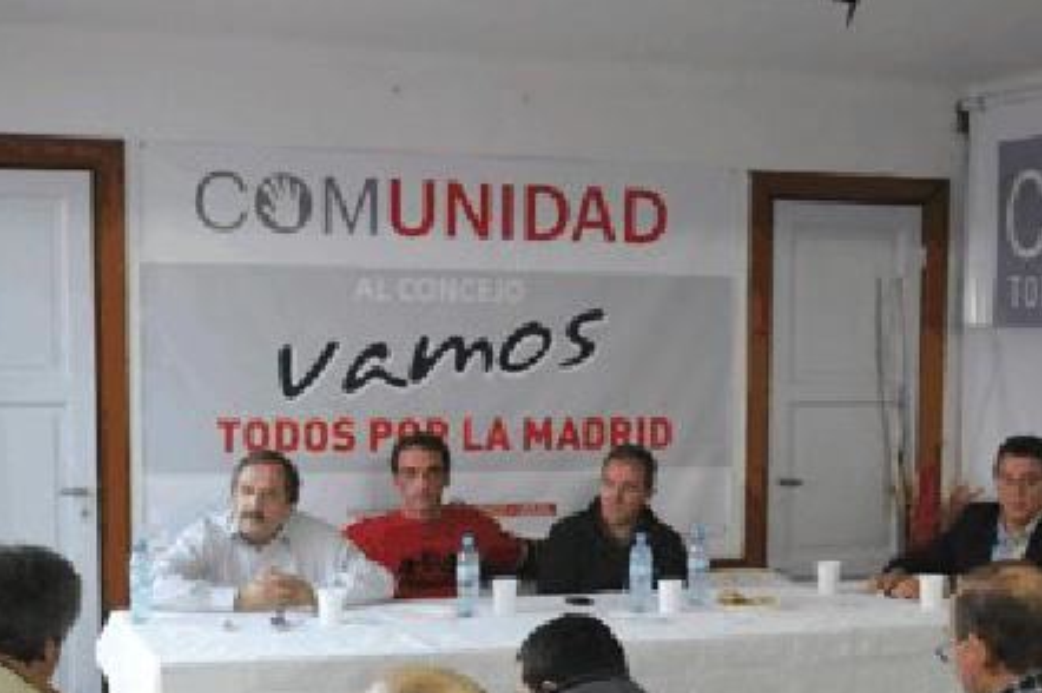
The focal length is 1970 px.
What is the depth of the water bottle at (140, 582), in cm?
506.6
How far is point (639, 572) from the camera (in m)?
5.078
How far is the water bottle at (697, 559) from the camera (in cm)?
512.9
